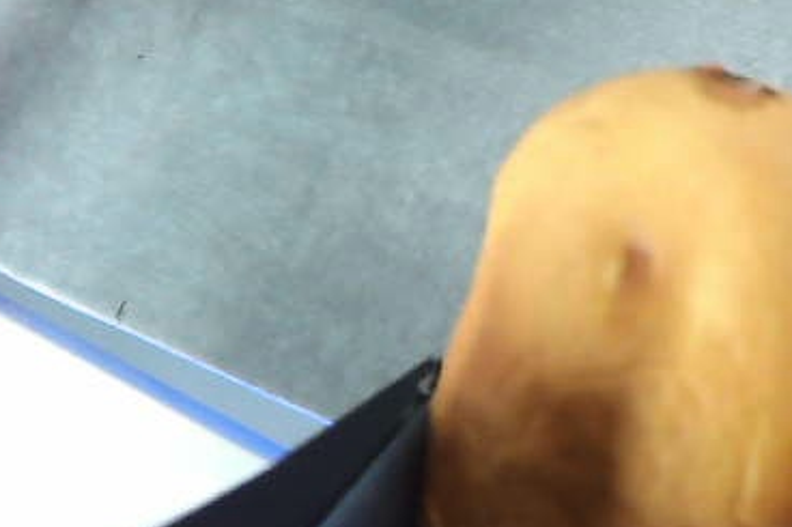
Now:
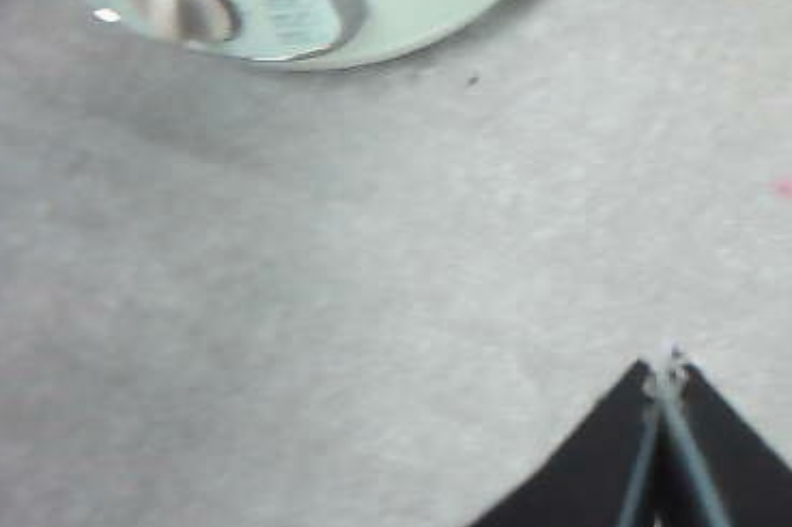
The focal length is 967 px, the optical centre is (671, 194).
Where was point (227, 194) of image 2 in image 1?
[499, 84]
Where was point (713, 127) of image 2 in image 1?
out of view
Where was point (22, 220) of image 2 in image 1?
[327, 116]
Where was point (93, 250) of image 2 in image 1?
[388, 145]
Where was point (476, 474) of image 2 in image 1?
hidden
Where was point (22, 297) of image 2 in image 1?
[335, 191]
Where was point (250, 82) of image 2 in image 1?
out of view
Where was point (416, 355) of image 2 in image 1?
hidden
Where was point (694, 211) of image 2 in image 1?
out of view
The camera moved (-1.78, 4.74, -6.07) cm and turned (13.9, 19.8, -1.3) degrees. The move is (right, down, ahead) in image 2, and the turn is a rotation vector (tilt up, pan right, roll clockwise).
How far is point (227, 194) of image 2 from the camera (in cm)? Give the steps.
In image 1: (499, 84)
Lens distortion: small
Without the rotation = (499, 84) rotated by (-13.9, -19.8, 1.3) degrees = (113, 315)
Disparity in y = 315 - 194 = 121 px
Pixels from centre = 315 - 194 = 121 px
Depth = (focal length · move down - pixels from centre · move ahead) / disparity = (967 · 4.74 - 121 · (-6.07)) / 121 = (4583.58 - (-734.47)) / 121 = 5318.05 / 121 = 44.0 cm
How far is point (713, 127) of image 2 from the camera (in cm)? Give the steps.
In image 1: out of view, so can't triangulate
Depth ≈ 47.7 cm
